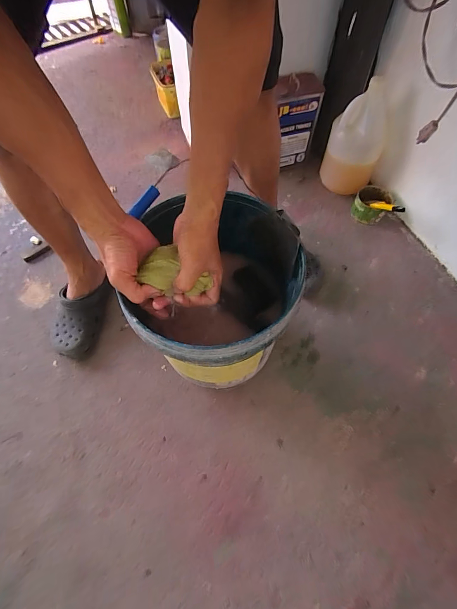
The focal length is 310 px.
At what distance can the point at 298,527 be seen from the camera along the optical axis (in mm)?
582

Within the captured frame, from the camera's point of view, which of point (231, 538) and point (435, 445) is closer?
point (231, 538)

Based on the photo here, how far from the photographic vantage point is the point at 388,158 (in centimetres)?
94.0

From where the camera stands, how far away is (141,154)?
1.137m

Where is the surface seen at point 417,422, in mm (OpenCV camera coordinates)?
(407, 254, 668)

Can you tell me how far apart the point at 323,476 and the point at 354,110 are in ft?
3.041

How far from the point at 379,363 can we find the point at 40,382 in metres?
0.797

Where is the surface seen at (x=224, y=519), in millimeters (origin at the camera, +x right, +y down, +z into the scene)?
(-7, 411, 592)

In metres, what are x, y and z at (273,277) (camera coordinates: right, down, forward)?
(0.093, -0.055, 0.642)

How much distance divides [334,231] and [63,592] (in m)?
1.041

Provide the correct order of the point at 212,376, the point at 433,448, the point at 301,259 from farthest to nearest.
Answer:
the point at 433,448 → the point at 212,376 → the point at 301,259

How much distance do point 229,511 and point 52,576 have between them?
13.06 inches

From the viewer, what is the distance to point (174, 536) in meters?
0.581

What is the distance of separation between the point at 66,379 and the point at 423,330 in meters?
0.879

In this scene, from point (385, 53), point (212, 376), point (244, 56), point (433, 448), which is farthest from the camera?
point (385, 53)

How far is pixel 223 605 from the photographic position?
1.758 feet

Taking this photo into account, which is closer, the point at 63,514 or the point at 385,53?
the point at 63,514

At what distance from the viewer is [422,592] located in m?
0.547

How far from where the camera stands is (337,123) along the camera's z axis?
895 mm

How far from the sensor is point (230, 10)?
1.030ft

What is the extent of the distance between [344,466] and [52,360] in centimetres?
70.0

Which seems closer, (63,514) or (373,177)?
(63,514)

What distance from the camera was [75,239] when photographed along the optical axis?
0.695 m
